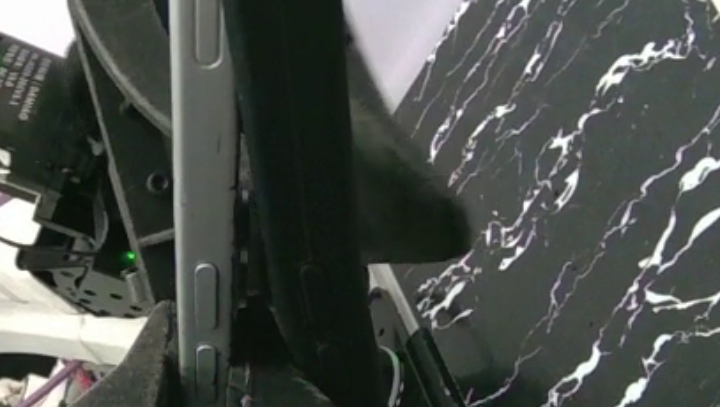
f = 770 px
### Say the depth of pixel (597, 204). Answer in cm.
Around 45.1cm

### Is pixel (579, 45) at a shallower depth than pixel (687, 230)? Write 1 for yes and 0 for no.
0

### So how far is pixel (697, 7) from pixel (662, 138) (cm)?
Around 7.8cm

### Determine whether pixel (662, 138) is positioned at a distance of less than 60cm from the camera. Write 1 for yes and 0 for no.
1

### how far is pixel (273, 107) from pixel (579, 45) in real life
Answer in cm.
Around 47.5cm

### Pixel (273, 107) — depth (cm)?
Around 8.7cm

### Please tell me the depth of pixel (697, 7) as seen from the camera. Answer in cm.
Around 44.7cm

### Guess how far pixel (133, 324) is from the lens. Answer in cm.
Around 46.3cm

